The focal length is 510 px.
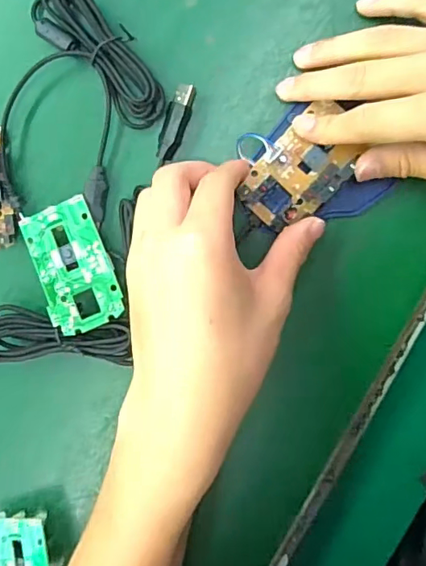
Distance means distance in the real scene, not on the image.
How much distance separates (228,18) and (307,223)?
134mm

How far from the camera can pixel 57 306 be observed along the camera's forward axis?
313 millimetres

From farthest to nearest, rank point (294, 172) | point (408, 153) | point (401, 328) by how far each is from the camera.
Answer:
1. point (401, 328)
2. point (294, 172)
3. point (408, 153)

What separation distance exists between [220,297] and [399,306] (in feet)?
0.456

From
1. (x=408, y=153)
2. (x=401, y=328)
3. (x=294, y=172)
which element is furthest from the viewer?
(x=401, y=328)

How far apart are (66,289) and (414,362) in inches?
8.49

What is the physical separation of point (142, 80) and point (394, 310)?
0.209 m

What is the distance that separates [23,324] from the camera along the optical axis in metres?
0.335

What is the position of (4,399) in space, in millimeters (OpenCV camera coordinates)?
(-155, 83, 392)

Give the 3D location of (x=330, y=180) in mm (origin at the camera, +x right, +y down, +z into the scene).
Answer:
(67, -61, 288)

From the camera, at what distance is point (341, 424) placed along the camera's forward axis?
13.51 inches

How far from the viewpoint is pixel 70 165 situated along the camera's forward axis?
321mm

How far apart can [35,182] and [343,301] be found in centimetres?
20.9

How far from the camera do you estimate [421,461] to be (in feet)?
1.111

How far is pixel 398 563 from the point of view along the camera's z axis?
364mm

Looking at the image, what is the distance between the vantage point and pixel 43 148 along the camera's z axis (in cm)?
31.6

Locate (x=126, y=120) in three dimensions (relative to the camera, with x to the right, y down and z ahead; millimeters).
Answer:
(-53, -101, 298)

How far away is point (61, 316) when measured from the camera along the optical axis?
313mm

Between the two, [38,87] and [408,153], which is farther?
[38,87]

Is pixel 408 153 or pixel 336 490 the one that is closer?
pixel 408 153

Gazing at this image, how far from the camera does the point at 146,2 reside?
288 millimetres

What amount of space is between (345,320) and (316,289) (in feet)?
0.083
